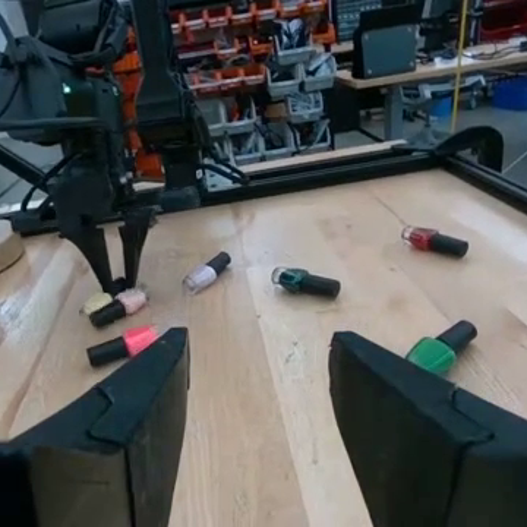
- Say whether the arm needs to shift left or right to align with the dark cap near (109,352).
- Should be left.
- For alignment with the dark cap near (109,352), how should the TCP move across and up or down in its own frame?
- Shift 9.1 cm left and 13.9 cm down.
